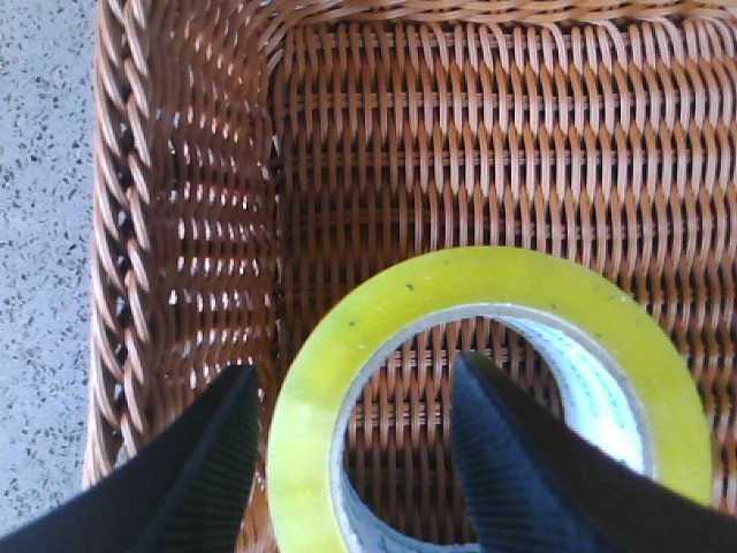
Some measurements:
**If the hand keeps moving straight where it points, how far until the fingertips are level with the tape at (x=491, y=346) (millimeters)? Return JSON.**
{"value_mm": 74}

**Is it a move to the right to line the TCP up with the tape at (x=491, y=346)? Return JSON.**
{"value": true}

